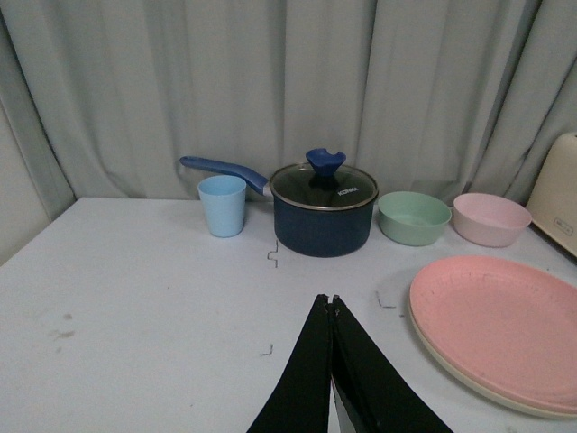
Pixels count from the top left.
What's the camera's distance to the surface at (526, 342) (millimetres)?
It's about 402 mm away.
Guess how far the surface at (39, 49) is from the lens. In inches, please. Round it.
It's 21 in away.
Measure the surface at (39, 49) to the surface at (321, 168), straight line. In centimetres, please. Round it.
About 45 cm apart.
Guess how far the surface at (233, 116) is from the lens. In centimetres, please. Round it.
58 cm or so.
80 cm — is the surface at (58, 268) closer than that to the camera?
Yes.
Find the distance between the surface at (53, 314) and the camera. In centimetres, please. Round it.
Approximately 45 cm.
